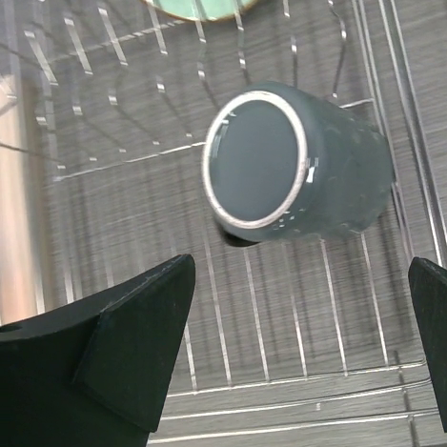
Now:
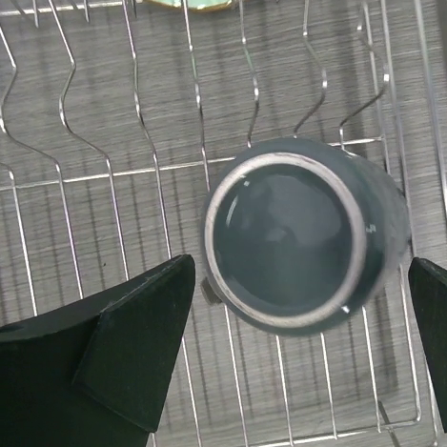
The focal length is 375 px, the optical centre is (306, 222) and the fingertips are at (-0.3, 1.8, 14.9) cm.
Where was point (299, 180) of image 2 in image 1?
[262, 112]
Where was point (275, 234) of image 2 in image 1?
[248, 160]
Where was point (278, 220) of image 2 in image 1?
[249, 148]
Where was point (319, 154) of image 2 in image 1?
[275, 89]
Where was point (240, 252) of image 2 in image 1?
[226, 179]
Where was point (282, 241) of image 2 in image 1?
[252, 164]
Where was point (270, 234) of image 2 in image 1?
[244, 161]
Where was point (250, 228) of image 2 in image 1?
[231, 159]
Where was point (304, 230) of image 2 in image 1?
[266, 151]
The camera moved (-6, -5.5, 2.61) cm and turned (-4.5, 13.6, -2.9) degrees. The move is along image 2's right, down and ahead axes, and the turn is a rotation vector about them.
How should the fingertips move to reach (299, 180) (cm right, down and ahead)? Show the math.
Match in image 1: (262, 112)
Lens distortion: small
Without the rotation = (262, 112) rotated by (4.5, -13.6, 2.9) degrees = (172, 67)
Disparity in x = 172 - 299 = -127 px
Pixels from centre = 172 - 306 = -134 px
Depth = (focal length * move right - pixels from centre * move ahead) / disparity = (375 * (-6) - (-134) * 2.61) / (-127) = (-2250 - (-349.74)) / (-127) = -1900.26 / (-127) = 15.0 cm
Right of the camera = (x - centre x) * depth / focal length = (299 - 306) * 15.0 / 375 = -0.3 cm
Down from the camera = (y - centre y) * depth / focal length = (180 - 222) * 15.0 / 375 = -1.7 cm
Offset = (right, down, depth) - fingertips = (-0.3, -1.7, 15.0) - (-0.3, 1.8, 14.9) = (0.0, -3.5, 0.1) cm
Between the fingers? no
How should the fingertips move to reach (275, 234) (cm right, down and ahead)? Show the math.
Match in image 1: (248, 160)
Lens distortion: small
Without the rotation = (248, 160) rotated by (4.5, -13.6, 2.9) degrees = (154, 118)
Disparity in x = 154 - 275 = -121 px
Pixels from centre = 154 - 306 = -152 px
Depth = (focal length * move right - pixels from centre * move ahead) / disparity = (375 * (-6) - (-152) * 2.61) / (-121) = (-2250 - (-396.72)) / (-121) = -1853.28 / (-121) = 15.3 cm
Right of the camera = (x - centre x) * depth / focal length = (275 - 306) * 15.3 / 375 = -1.3 cm
Down from the camera = (y - centre y) * depth / focal length = (234 - 222) * 15.3 / 375 = 0.5 cm
Offset = (right, down, depth) - fingertips = (-1.3, 0.5, 15.3) - (-0.3, 1.8, 14.9) = (-1.0, -1.3, 0.4) cm
Between the fingers? maybe
